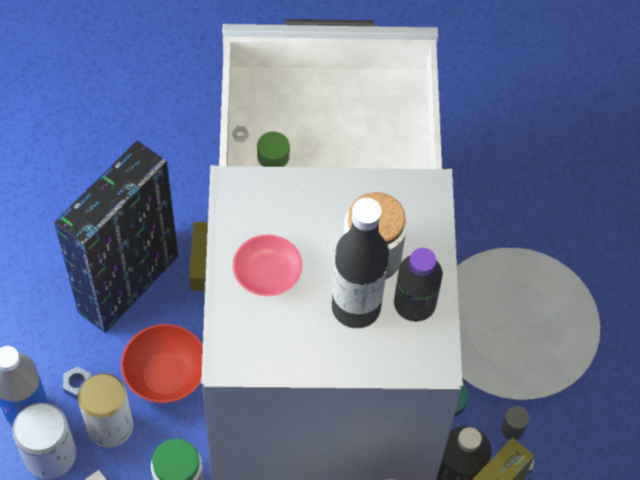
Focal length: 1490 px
Find the distance between the nut at pixel 71,377 and the camera. Answer: The camera is 2.16m from the nut at pixel 71,377.
Depth to pixel 195,460, please. Answer: I'd say 2.00m.
Could you estimate how much farther pixel 488,194 is from the camera than pixel 233,99? Answer: Roughly 0.33m farther from the camera.
